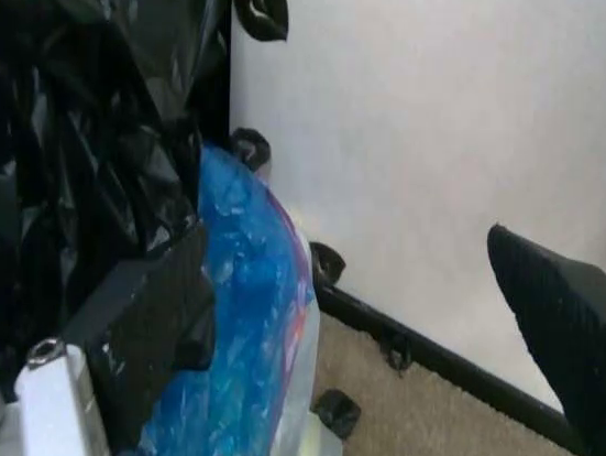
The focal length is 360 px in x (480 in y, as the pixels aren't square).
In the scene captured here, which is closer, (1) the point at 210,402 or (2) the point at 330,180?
(1) the point at 210,402

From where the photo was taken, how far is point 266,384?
0.377 m

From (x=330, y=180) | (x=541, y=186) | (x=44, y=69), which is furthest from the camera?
(x=330, y=180)

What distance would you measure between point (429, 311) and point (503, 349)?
0.112m

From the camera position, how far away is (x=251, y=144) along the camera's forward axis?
1.590ft

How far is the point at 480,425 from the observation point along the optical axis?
536 millimetres

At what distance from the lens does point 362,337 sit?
577 millimetres

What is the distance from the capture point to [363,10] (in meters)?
0.348

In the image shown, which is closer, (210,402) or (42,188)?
(42,188)

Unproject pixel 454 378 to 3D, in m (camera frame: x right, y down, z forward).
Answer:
(0.243, 0.180, 0.553)

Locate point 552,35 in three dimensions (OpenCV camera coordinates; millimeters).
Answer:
(216, -124, 297)

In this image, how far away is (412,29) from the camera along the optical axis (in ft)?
1.112

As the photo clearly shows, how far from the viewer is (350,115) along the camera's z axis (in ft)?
1.354

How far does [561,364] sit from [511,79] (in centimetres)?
30.2

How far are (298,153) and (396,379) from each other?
0.307 meters

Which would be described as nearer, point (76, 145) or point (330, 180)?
point (76, 145)

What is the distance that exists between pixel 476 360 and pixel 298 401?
0.965 feet

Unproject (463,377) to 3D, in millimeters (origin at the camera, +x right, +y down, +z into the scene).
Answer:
(254, 177, 547)

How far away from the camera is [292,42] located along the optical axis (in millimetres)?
396

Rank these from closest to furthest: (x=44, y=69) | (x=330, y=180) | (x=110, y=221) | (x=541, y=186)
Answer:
(x=44, y=69)
(x=110, y=221)
(x=541, y=186)
(x=330, y=180)

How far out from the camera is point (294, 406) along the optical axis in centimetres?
41.1

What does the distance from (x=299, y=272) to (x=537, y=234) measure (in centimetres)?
27.2

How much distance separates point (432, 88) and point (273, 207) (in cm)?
19.8
